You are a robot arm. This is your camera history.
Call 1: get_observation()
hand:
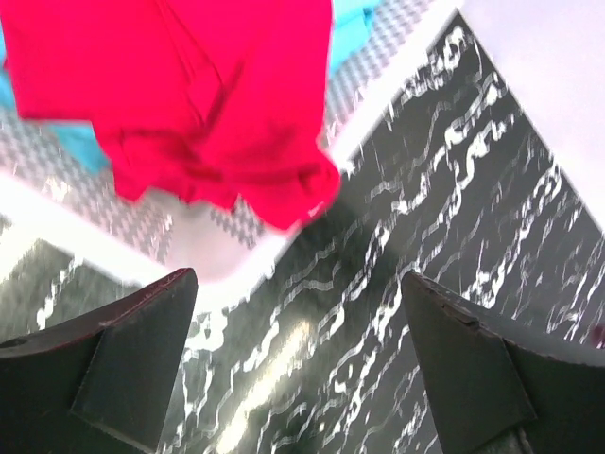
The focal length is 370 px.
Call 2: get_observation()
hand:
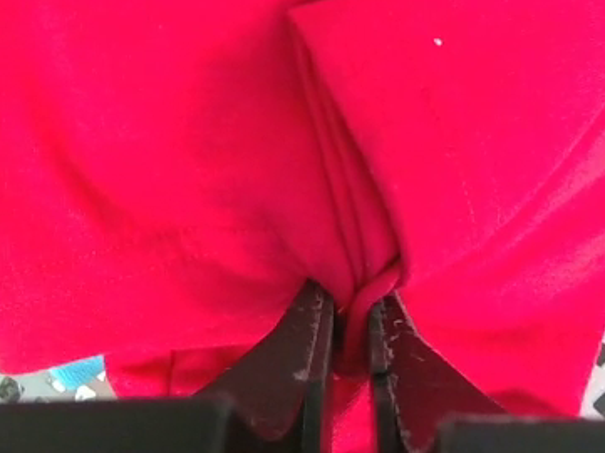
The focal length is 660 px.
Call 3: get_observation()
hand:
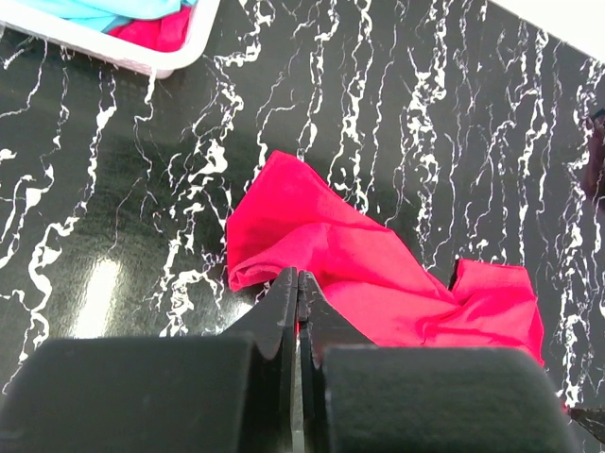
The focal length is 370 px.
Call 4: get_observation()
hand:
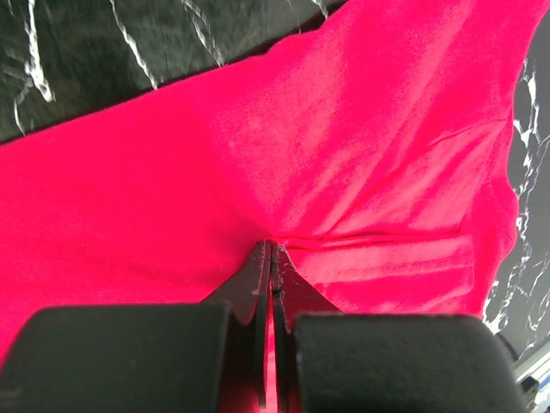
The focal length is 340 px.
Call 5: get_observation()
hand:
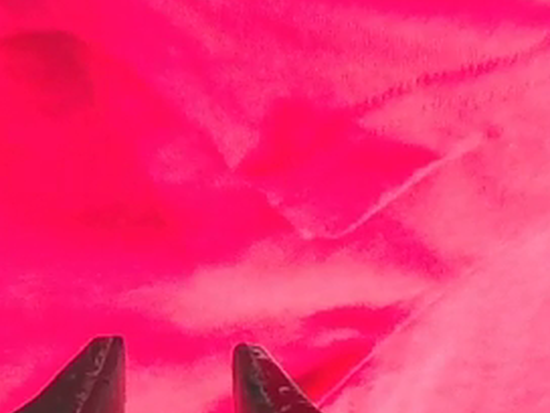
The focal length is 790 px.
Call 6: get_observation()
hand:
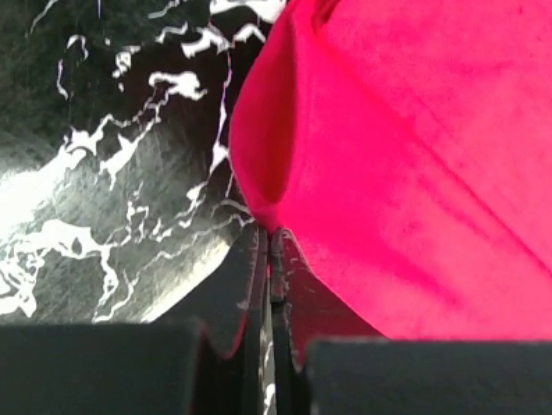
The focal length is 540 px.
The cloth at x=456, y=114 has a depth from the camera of twenty-eight centimetres.
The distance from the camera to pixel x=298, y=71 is twenty-three centimetres.
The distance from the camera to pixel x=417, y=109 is twenty-seven centimetres.
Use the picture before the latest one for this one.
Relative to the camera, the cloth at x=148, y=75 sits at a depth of seventeen centimetres.
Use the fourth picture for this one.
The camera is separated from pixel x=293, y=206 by fifteen centimetres.
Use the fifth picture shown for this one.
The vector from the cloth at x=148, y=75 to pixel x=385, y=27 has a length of five centimetres.
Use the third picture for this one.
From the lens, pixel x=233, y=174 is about forty-four centimetres away.
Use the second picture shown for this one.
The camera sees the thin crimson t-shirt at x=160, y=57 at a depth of thirteen centimetres.
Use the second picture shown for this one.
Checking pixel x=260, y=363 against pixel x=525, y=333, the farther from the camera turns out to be pixel x=525, y=333.
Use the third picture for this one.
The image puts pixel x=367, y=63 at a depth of fifty-two centimetres.
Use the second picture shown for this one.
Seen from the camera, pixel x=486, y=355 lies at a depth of fifteen centimetres.
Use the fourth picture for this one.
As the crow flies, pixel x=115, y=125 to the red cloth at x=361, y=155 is ten centimetres.
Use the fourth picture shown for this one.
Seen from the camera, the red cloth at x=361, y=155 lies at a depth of fifteen centimetres.
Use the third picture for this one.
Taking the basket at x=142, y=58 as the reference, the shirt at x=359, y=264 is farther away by twelve centimetres.
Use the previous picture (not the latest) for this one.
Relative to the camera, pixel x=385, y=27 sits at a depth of eighteen centimetres.
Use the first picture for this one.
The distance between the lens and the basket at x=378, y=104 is twenty-four centimetres.
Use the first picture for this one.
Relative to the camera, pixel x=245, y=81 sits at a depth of twenty-one centimetres.
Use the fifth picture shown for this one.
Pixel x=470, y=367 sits twenty-two centimetres from the camera.
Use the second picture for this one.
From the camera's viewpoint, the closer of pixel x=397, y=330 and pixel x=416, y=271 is pixel x=397, y=330.
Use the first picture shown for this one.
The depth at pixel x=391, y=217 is thirty-nine centimetres.
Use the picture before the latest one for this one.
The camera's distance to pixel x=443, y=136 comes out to nineteen centimetres.
